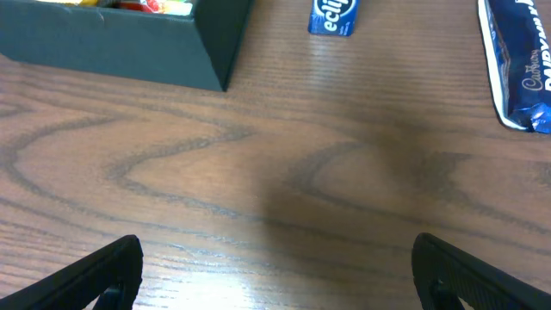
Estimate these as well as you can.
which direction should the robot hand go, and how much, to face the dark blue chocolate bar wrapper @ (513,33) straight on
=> Right: 0.183 metres / up: 0.067 metres.
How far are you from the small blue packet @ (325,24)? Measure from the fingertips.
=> 0.204 metres.
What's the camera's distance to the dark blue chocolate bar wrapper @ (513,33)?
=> 0.212 metres.
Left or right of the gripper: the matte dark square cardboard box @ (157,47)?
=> Left.
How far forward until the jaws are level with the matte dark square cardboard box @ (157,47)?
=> 0.131 metres.
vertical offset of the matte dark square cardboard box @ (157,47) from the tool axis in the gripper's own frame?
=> Up: 0.058 metres.
